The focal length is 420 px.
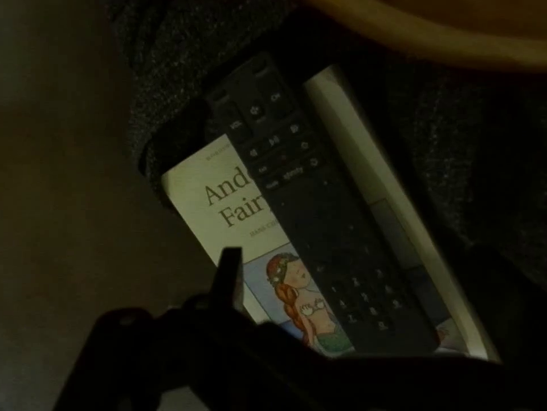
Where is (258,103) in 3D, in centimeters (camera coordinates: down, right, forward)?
(-4.8, -0.7, 19.6)

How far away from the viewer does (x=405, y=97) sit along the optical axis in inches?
7.86

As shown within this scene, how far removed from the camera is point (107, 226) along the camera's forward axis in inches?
12.26

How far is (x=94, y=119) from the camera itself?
0.998 ft

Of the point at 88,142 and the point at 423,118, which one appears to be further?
the point at 88,142

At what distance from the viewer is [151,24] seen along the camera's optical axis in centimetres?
22.8

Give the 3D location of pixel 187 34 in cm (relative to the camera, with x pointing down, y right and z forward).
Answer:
(-8.8, -4.4, 21.7)

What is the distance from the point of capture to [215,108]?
204 mm

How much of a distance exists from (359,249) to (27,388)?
313mm

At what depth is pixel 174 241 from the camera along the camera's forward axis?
0.989 feet

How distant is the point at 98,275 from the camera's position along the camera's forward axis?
1.047 ft

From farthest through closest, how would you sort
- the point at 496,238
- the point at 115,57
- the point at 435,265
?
the point at 115,57
the point at 435,265
the point at 496,238

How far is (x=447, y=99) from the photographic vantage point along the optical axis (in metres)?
0.187

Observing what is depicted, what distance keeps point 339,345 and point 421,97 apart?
0.155 m

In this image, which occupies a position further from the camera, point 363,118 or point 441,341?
point 441,341

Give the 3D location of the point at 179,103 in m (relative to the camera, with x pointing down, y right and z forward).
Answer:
(-0.054, -0.050, 0.224)

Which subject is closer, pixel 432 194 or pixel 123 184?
pixel 432 194

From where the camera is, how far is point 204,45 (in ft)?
0.702

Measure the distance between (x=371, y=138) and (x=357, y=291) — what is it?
7.9 centimetres

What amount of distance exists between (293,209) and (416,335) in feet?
0.304

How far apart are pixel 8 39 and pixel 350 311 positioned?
31.6cm

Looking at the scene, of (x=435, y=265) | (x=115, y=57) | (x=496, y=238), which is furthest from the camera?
(x=115, y=57)

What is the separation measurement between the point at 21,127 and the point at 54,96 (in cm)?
3.7
